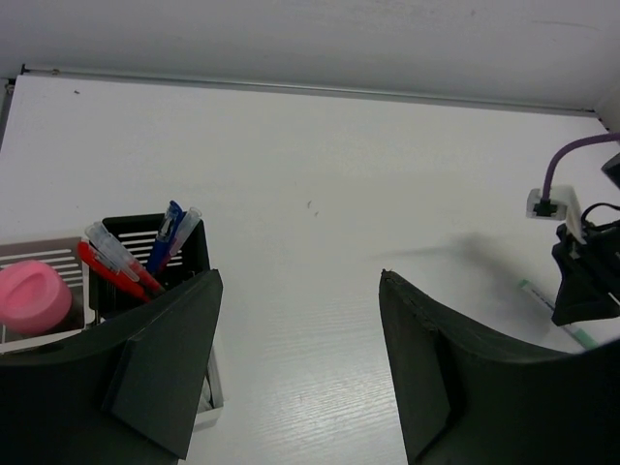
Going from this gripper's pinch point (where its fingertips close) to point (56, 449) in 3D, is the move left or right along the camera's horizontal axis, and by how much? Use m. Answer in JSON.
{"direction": "left", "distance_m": 0.035}

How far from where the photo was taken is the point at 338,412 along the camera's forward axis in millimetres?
372

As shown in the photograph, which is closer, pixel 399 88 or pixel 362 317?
pixel 362 317

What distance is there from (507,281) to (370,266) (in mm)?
204

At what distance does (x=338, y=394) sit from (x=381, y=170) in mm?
328

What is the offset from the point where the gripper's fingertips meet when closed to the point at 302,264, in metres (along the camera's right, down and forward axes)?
(-0.006, 0.019, 0.300)

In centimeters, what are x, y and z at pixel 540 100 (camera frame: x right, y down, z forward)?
(51.9, -30.4, 86.2)

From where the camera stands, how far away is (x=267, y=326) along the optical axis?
0.399 meters

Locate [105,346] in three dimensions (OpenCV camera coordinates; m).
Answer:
(-0.042, 0.023, 0.076)

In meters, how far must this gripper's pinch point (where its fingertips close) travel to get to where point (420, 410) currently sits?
0.069

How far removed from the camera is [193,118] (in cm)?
52.6

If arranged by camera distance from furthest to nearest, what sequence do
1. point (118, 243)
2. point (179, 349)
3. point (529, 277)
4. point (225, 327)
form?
point (529, 277), point (225, 327), point (118, 243), point (179, 349)

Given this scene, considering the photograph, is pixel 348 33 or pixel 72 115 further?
pixel 348 33

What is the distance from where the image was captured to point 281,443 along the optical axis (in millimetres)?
345

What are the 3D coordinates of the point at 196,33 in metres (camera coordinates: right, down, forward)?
(-0.175, -0.297, 0.560)

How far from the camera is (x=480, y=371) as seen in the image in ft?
0.197

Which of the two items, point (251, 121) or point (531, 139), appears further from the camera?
point (531, 139)

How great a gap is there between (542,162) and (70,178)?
0.759 metres

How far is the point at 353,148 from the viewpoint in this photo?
0.581 m

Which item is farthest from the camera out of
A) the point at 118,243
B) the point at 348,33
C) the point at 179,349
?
the point at 348,33

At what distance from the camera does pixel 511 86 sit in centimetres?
80.6

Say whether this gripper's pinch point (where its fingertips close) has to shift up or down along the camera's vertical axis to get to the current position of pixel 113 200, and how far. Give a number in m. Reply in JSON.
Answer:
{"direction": "up", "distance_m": 0.056}

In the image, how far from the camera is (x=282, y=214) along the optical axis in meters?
0.480

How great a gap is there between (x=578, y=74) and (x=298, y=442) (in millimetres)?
935

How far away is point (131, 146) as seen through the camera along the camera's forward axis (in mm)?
472

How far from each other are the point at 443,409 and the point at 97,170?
0.474 meters

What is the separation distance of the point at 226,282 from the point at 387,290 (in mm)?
303
